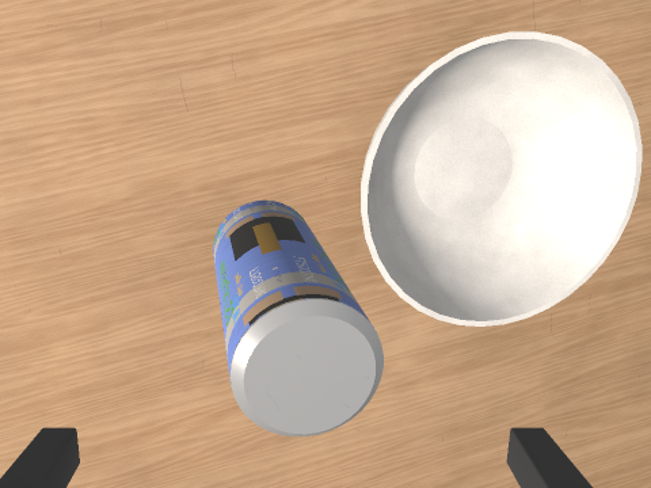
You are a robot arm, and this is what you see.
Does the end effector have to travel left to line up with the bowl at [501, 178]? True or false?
false
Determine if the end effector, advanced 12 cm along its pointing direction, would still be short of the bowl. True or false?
true
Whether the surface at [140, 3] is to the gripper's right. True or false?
false
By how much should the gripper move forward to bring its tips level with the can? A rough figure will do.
6 cm
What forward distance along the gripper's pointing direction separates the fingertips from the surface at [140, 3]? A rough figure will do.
18 cm
